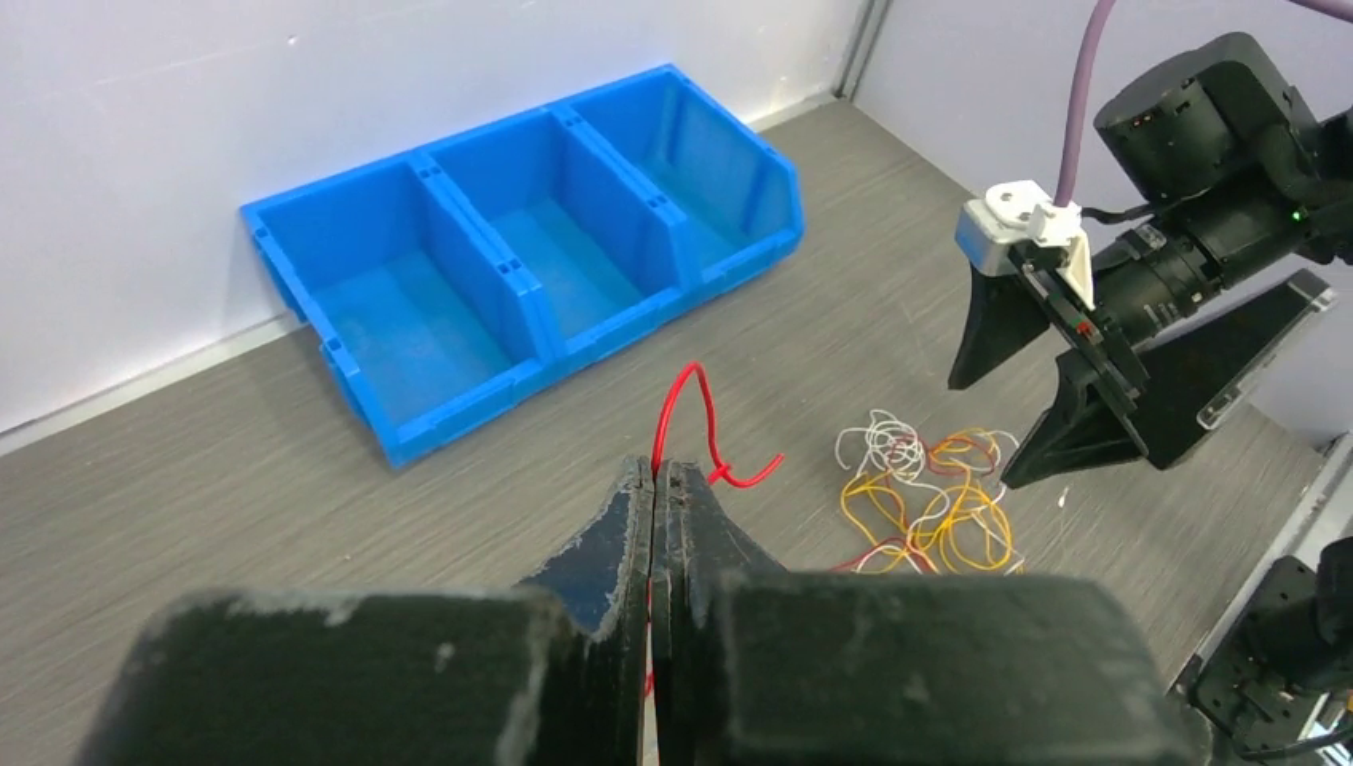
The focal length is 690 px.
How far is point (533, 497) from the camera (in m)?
0.572
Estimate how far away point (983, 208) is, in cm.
36.8
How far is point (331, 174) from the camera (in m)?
0.591
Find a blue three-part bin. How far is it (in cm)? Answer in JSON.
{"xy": [490, 256], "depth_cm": 56.8}
